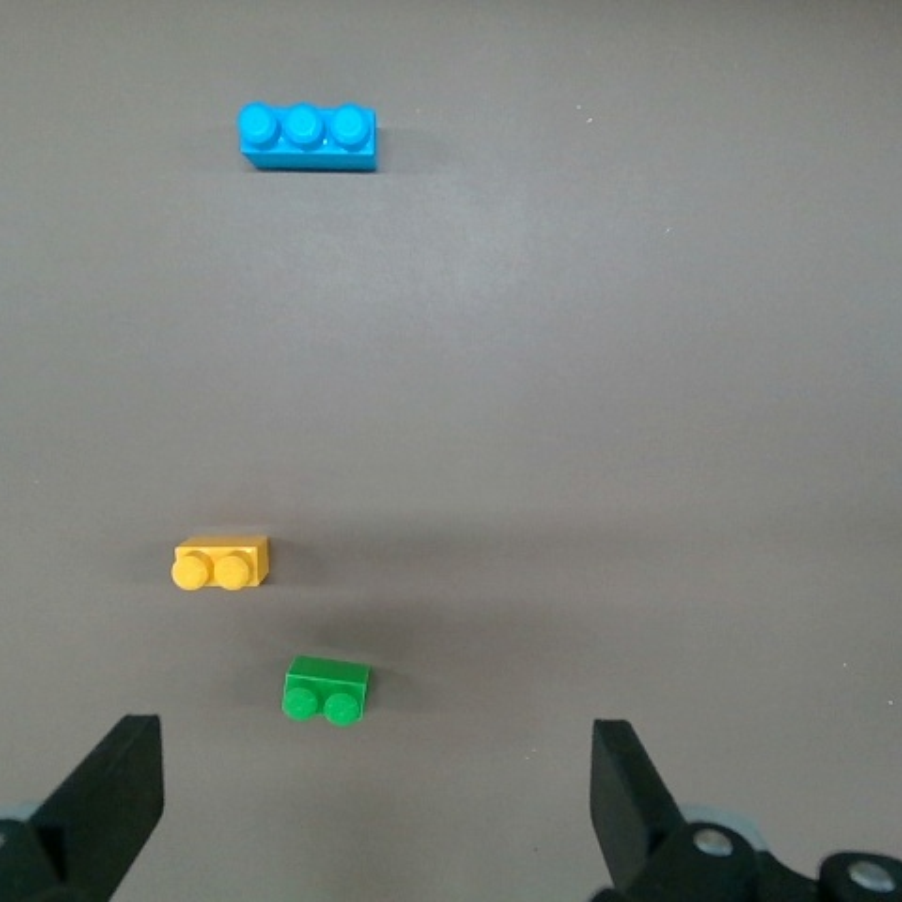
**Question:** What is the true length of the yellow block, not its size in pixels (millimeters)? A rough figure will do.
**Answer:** 66

